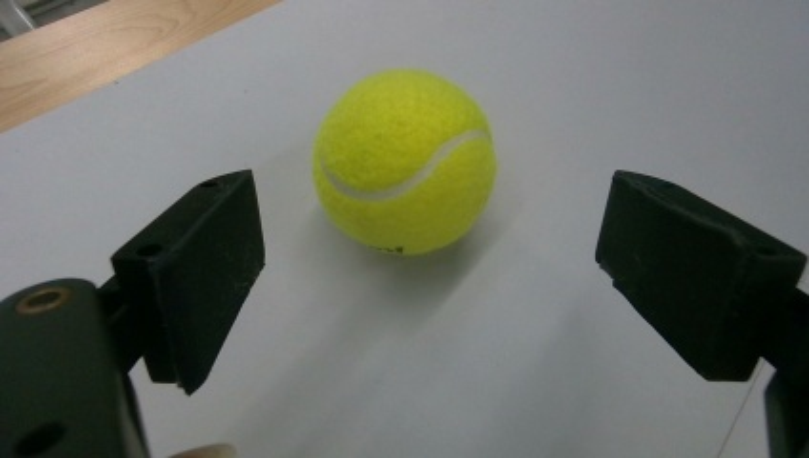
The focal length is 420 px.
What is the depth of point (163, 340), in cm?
6.9
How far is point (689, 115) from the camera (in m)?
0.226
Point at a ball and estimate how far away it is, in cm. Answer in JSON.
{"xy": [407, 157], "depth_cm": 12.2}
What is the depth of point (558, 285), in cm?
16.9
